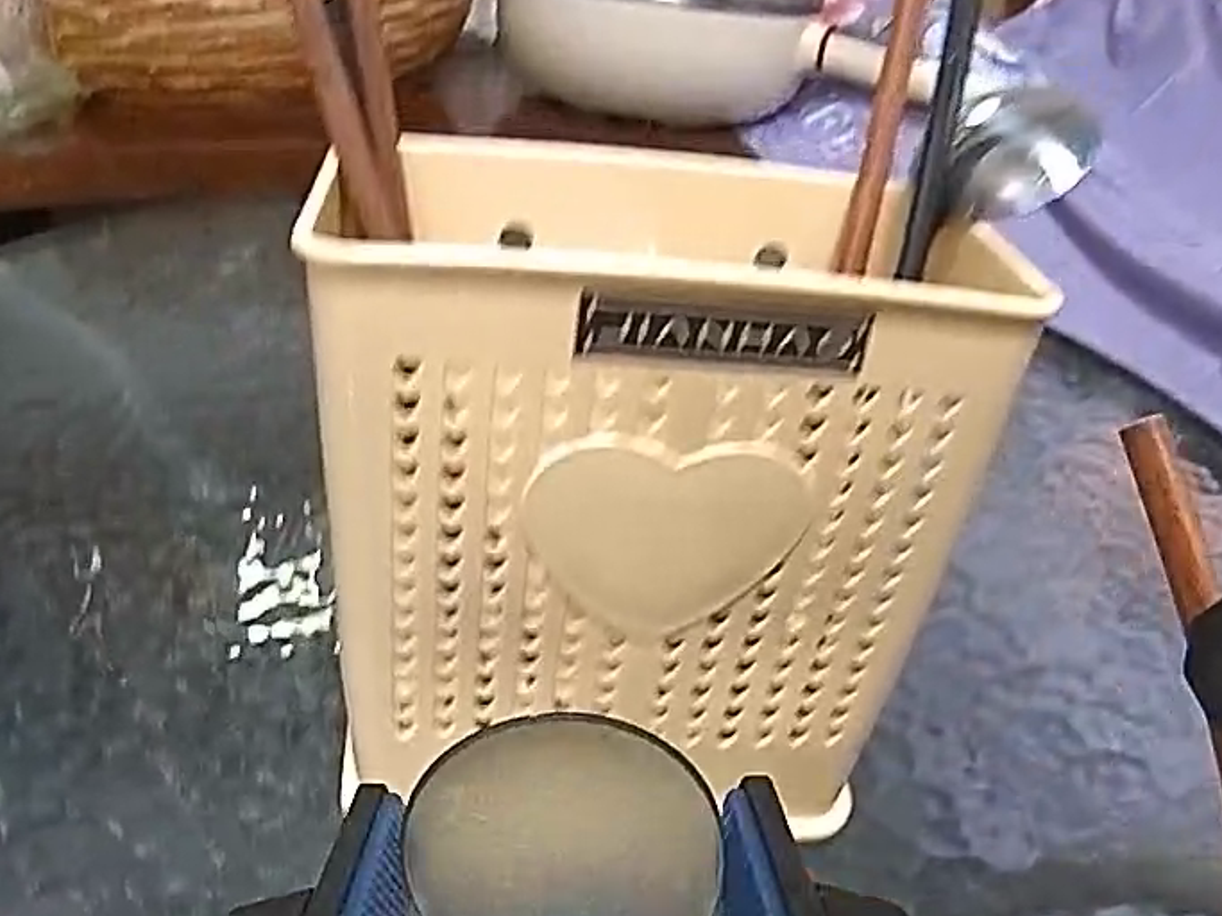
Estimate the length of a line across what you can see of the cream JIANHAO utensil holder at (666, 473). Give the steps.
Real span ~ 13.0 cm
Edges: (322, 446), (965, 520)
Span in the image = sqrt((965 - 322)**2 + (520 - 446)**2) = 647 px
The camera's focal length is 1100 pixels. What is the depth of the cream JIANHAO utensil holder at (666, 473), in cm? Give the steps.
Depth = focal length * real span / span in the image = 1100 * 13.0 / 647 = 22.1 cm
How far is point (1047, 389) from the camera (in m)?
0.535
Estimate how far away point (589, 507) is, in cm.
20.9
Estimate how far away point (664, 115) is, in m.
0.845
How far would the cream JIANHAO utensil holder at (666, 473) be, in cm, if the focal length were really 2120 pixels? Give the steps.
Depth = focal length * real span / span in the image = 2120 * 13.0 / 647 = 42.6 cm
